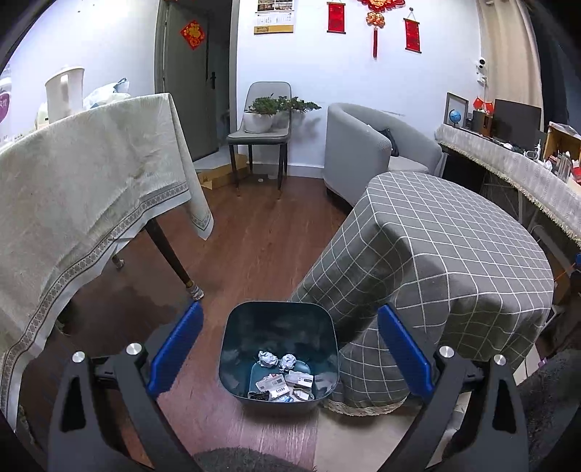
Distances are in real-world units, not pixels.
- point column 381, row 229 → point column 209, row 419 length: 0.65 m.
- farther object (point column 116, row 176 | point column 262, row 65): Point column 262, row 65.
- deeper of point column 194, row 135 and point column 381, row 229: Point column 194, row 135.
- line length point column 156, row 175 to point column 116, row 176: 0.12 m.
- point column 205, row 66 depth (from camera): 1.89 m.
